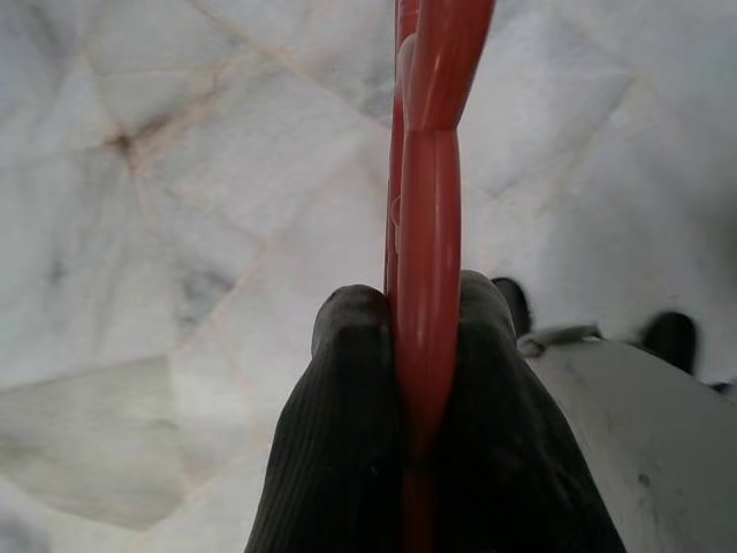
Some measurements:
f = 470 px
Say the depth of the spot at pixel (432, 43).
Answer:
5.7 cm
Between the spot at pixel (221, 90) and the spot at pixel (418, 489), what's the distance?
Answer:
70.2 cm
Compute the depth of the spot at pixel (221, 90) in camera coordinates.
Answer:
66.0 cm
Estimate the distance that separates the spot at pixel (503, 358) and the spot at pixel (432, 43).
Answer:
4.1 cm
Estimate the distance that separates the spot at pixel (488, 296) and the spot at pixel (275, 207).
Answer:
61.5 cm
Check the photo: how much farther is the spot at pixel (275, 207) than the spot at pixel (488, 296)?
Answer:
58.6 cm
